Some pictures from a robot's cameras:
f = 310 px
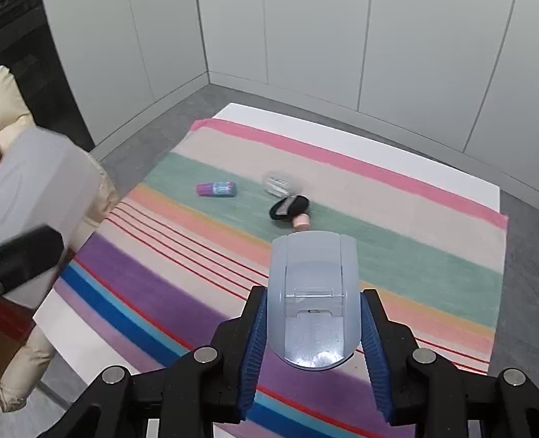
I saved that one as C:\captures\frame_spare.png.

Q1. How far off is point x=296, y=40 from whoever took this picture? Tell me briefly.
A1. The camera is separated from point x=296, y=40 by 112.0 centimeters.

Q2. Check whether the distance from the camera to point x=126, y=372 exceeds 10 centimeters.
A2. No.

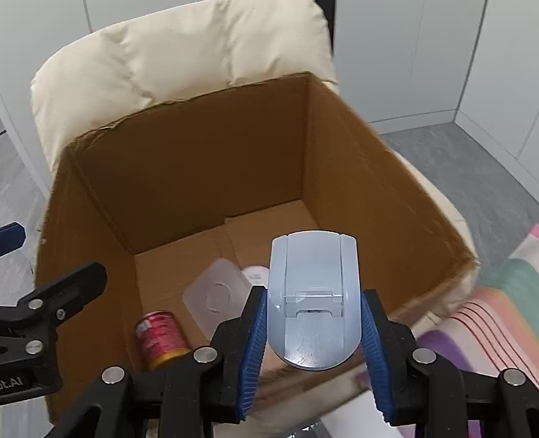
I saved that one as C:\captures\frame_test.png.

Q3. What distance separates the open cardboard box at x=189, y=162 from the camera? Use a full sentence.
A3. Measured from the camera, the open cardboard box at x=189, y=162 is 36.0 centimeters away.

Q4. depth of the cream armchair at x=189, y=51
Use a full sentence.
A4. Relative to the camera, the cream armchair at x=189, y=51 sits at a depth of 43.1 centimeters.

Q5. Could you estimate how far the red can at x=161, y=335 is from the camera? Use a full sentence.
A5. The camera is separated from the red can at x=161, y=335 by 30.8 centimeters.

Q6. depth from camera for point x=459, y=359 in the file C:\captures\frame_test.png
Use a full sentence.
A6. The camera depth at point x=459, y=359 in the file C:\captures\frame_test.png is 27.1 centimeters.

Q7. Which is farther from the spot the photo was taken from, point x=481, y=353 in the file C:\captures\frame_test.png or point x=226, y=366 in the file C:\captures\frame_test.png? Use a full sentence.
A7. Of the two, point x=481, y=353 in the file C:\captures\frame_test.png and point x=226, y=366 in the file C:\captures\frame_test.png, the farther is point x=481, y=353 in the file C:\captures\frame_test.png.

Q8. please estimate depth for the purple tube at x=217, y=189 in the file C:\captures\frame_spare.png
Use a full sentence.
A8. Looking through the camera, the purple tube at x=217, y=189 in the file C:\captures\frame_spare.png is about 43.1 centimeters away.

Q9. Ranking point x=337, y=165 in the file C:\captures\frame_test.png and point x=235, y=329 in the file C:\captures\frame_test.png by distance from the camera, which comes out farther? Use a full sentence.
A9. Depth comparison of point x=337, y=165 in the file C:\captures\frame_test.png and point x=235, y=329 in the file C:\captures\frame_test.png: the farther is point x=337, y=165 in the file C:\captures\frame_test.png.

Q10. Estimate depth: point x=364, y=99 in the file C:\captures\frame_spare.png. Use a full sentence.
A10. Looking through the camera, point x=364, y=99 in the file C:\captures\frame_spare.png is about 113.3 centimeters away.

